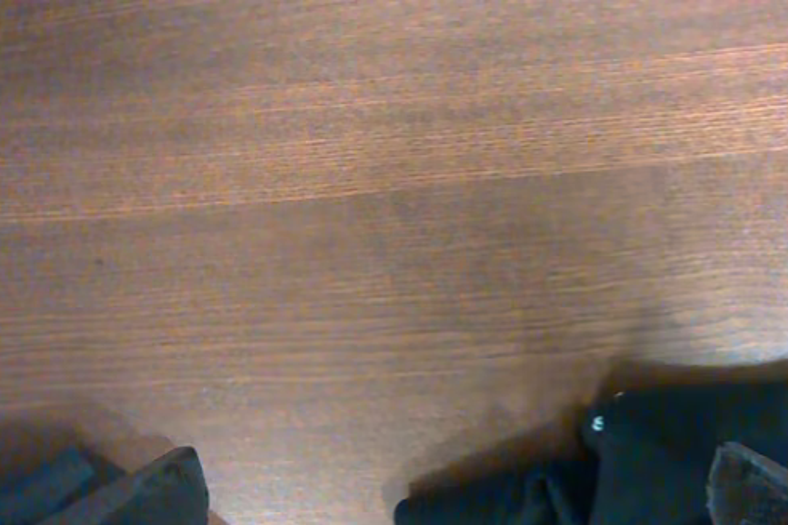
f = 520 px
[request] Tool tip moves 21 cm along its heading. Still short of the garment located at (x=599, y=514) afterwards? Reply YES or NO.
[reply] NO
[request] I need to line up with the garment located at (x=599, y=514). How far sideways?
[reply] 2.6 in right
